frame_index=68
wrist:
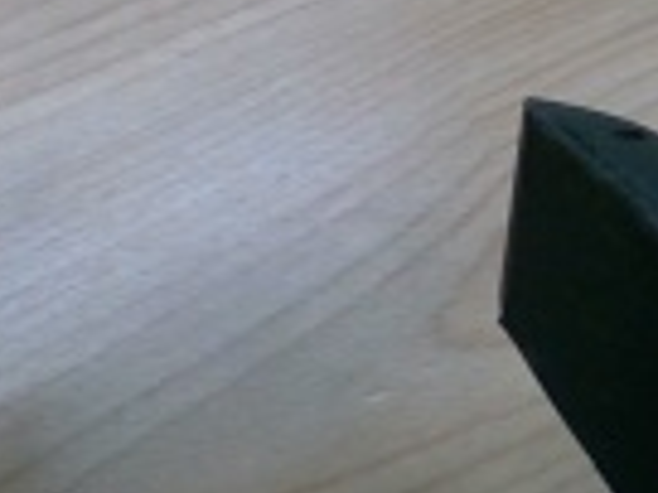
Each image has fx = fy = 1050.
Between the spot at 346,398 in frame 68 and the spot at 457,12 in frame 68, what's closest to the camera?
The spot at 346,398 in frame 68.
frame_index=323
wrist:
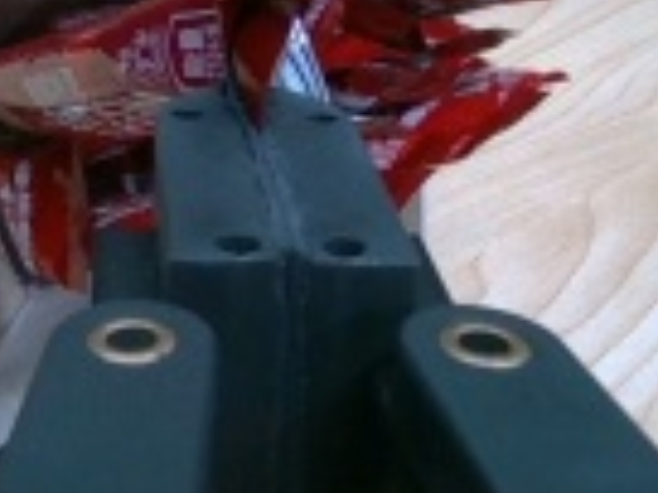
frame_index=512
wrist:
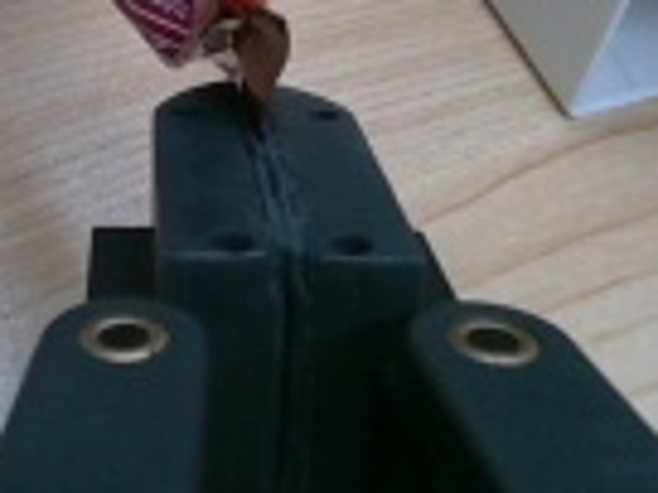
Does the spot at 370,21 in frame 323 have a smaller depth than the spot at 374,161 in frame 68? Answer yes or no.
No.
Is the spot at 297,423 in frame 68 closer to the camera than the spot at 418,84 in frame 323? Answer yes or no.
Yes.
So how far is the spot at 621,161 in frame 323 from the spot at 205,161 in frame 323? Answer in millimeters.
307mm.
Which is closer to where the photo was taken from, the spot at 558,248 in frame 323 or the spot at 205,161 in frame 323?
The spot at 205,161 in frame 323.
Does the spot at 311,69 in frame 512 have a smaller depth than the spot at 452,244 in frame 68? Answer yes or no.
No.
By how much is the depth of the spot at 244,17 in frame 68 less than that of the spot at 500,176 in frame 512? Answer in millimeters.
24mm.
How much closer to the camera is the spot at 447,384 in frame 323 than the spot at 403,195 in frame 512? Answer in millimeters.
93mm.
